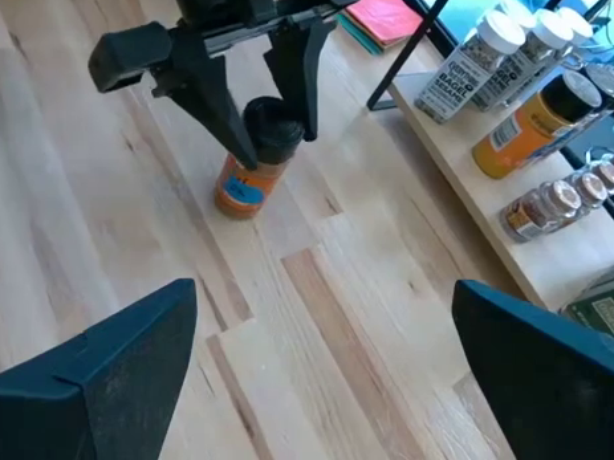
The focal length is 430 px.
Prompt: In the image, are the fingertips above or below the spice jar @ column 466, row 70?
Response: Below.

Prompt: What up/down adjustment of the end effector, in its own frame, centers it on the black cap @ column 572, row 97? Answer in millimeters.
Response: 28 mm up.

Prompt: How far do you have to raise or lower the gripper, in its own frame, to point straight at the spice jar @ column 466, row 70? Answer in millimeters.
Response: 48 mm up.

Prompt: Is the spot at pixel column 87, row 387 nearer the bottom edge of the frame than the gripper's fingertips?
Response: Yes.

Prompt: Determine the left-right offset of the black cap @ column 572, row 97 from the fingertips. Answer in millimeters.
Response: 237 mm right.

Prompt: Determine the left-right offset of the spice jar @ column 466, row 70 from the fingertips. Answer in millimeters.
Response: 161 mm right.

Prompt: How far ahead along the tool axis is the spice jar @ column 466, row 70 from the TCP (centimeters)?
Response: 33.9 cm.

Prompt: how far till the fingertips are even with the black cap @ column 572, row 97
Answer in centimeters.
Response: 28.8 cm.

